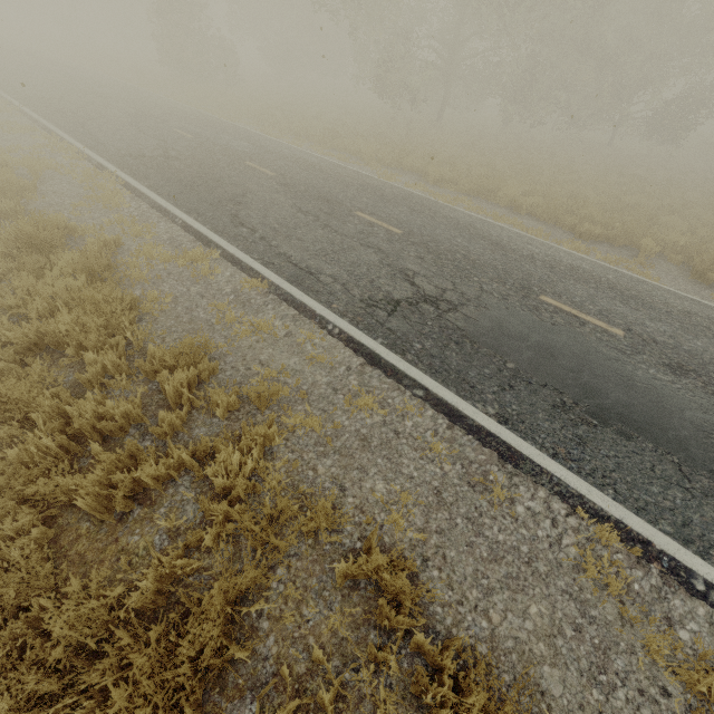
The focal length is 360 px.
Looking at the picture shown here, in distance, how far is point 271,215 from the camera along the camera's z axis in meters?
8.45

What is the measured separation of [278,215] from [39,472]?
687cm

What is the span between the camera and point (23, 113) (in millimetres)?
13539

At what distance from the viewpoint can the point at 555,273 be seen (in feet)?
25.8

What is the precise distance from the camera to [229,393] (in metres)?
4.23

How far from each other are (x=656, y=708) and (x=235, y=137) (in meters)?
17.6

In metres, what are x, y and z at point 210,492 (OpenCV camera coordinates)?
(-1.44, 1.33, 3.49)

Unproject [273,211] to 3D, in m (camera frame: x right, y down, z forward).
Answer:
(-2.02, -3.53, 8.66)

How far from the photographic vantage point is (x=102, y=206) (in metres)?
8.14

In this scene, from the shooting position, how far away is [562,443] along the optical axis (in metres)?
4.29

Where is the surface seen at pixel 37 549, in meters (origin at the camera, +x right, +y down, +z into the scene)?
(-2.69, 1.62, 3.00)

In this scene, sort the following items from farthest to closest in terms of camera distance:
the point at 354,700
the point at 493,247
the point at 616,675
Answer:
the point at 493,247 → the point at 616,675 → the point at 354,700

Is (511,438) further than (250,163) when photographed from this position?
No

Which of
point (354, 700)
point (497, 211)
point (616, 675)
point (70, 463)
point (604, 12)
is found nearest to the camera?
point (354, 700)

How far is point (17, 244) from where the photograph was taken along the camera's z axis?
5609 mm

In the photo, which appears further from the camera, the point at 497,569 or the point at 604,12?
the point at 604,12

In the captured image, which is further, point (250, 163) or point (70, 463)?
point (250, 163)

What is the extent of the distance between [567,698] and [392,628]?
1347mm

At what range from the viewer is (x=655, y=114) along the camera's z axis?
22.0m

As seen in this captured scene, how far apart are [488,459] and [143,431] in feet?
12.8

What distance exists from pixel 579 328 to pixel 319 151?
13.3 metres

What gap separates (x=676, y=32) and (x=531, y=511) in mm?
33399
